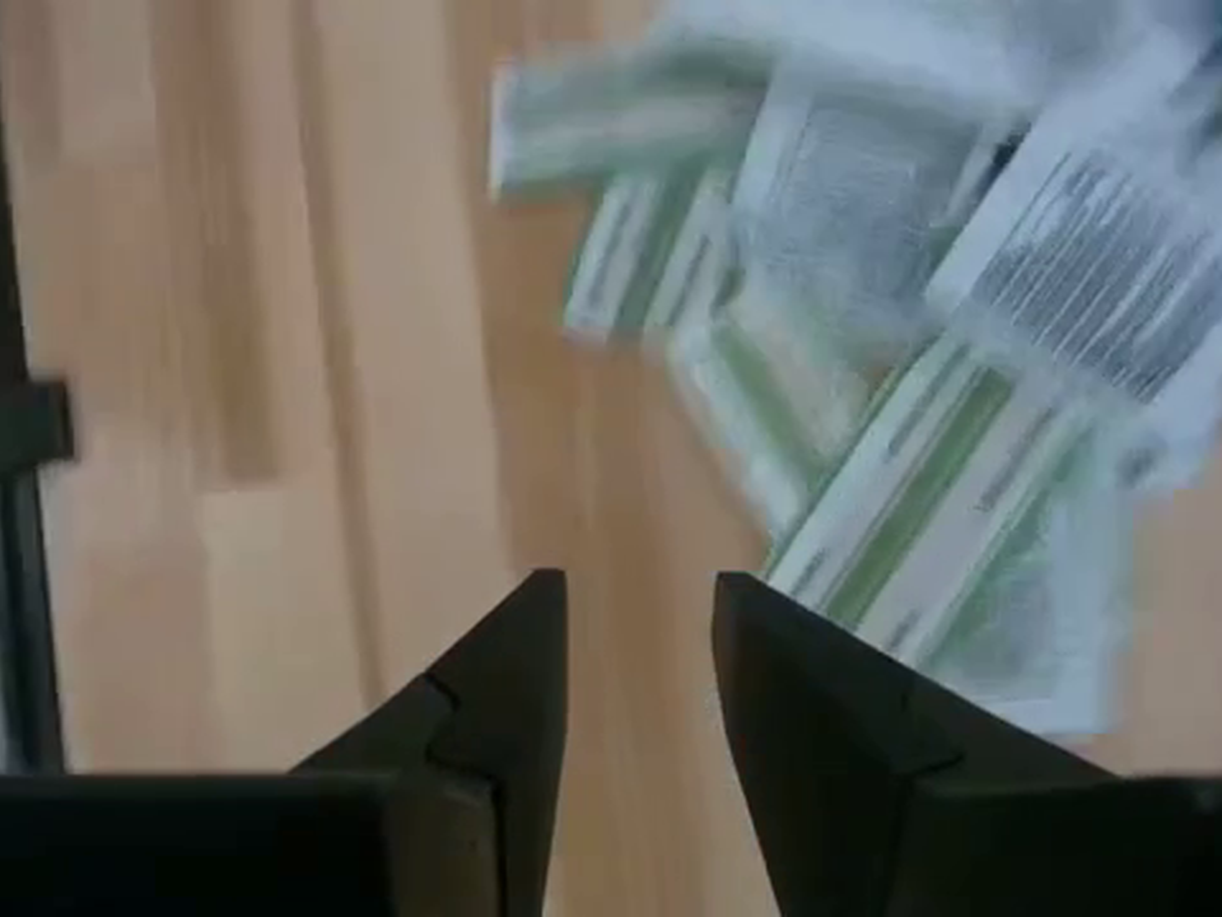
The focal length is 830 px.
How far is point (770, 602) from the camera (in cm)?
9.5
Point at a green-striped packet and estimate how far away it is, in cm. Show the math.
Pixel: (645, 105)
Endpoints: (493, 133), (764, 88)
Apparent span = √((764 − 493)² + (133 − 88)²) = 275 px
Actual span ≈ 6.5 cm
Distance from the camera = focal length × actual span ÷ apparent span = 830 × 6.5 ÷ 275 = 19.6 cm
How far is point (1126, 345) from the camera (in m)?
0.16
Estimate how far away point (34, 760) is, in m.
0.24
